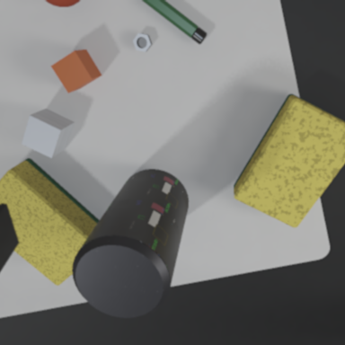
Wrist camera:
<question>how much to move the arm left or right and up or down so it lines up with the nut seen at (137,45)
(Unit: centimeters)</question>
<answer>left: 4.6 centimetres and up: 0.7 centimetres</answer>
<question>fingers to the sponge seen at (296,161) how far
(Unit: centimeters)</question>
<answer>20.2 centimetres</answer>
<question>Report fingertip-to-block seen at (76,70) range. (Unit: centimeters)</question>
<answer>21.7 centimetres</answer>
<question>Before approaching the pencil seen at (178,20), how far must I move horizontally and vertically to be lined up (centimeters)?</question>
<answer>left: 1.3 centimetres and up: 2.6 centimetres</answer>
